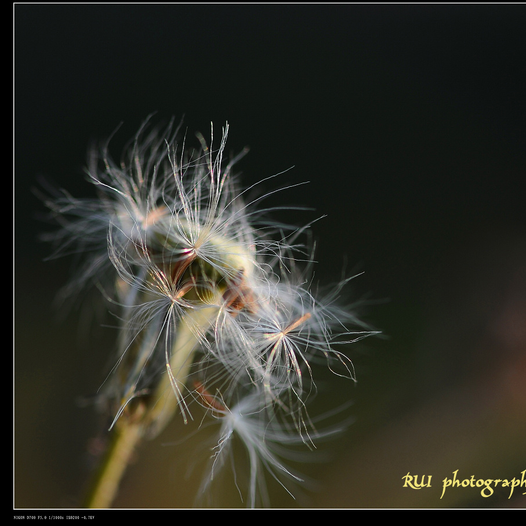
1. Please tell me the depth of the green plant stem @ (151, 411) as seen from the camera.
1.3 inches
